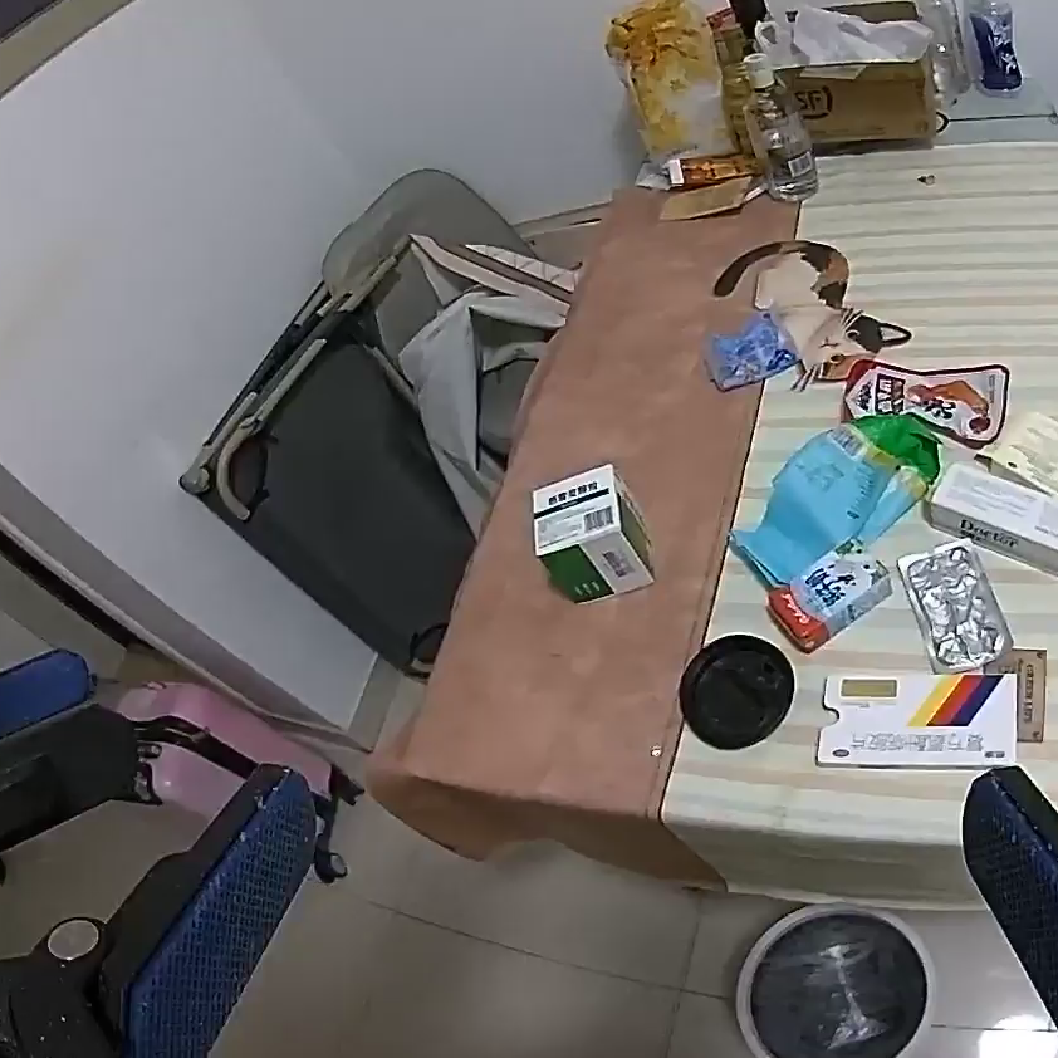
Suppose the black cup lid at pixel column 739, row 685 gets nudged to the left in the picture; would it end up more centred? Yes
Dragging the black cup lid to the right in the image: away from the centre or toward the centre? Away from the centre
